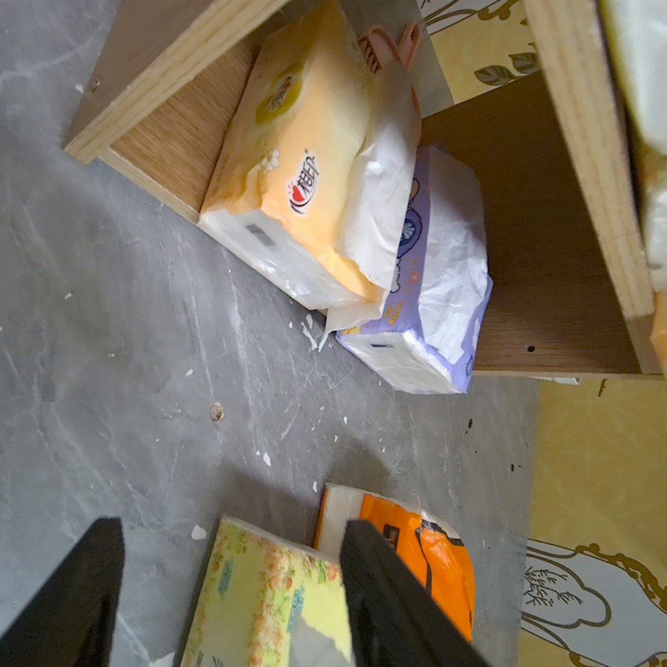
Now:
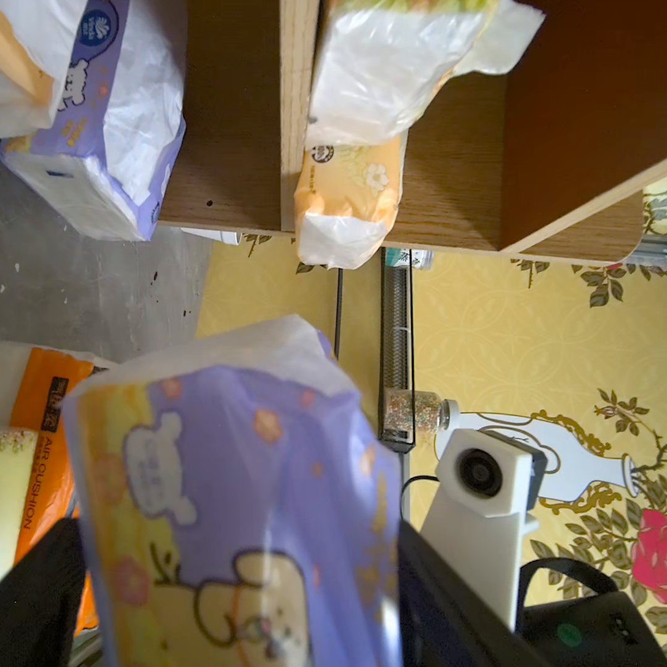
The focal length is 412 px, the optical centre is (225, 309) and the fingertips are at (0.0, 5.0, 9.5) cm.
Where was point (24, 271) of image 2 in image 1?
[351, 423]
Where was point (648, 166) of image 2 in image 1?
out of view
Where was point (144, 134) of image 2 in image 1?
[455, 305]
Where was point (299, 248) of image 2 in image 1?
out of view
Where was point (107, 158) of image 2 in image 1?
[423, 331]
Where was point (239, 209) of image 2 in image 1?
[573, 352]
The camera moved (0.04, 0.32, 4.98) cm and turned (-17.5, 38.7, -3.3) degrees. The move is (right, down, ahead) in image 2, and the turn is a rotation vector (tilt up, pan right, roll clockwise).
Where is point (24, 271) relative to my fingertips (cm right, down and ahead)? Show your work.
Same point in image 1: (351, 423)
Lens distortion: small
With the camera's turn undone = (351, 423) rotated by (17.5, -38.7, 3.3) degrees = (56, 290)
Shift in x = 56 − 24 = 32 px
Pixels from centre = 56 − 225 = -169 px
Depth = (focal length × move right − pixels from centre × move ahead) ÷ shift = (412 × 0.04 − (-169) × 4.98) ÷ 32 = (16.48 − (-841.62)) ÷ 32 = 858.1 ÷ 32 = 26.8 cm
Right of the camera ≈ -13.1 cm
Down from the camera ≈ -2.3 cm
Offset = (right, down, depth) − fingertips = (-13.1, -2.3, 26.8) − (0.0, 5.0, 9.5) = (-13.1, -7.3, 17.3) cm
Between the fingers? no
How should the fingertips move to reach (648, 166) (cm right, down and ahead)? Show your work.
Same point in image 1: out of view, so can't triangulate
Depth by eye ≈ 17.0 cm
Right of the camera ≈ 17.5 cm
Down from the camera ≈ -5.5 cm
Offset = (right, down, depth) − fingertips = (17.5, -5.5, 17.0) − (0.0, 5.0, 9.5) = (17.5, -10.5, 7.5) cm
Between the fingers? no
